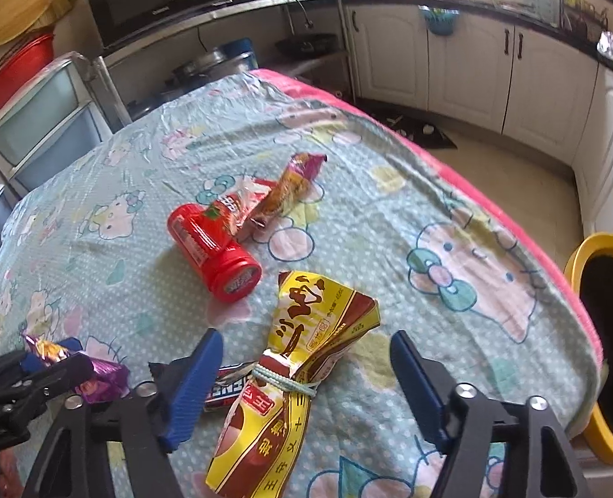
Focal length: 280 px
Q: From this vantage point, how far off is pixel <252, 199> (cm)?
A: 20.4 cm
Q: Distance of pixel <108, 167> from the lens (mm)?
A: 379 mm
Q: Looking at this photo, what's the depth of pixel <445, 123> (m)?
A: 1.226 m
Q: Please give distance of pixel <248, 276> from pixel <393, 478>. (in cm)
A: 13.9 cm
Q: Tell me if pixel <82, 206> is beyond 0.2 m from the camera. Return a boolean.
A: True
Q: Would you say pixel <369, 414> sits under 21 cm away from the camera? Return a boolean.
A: True
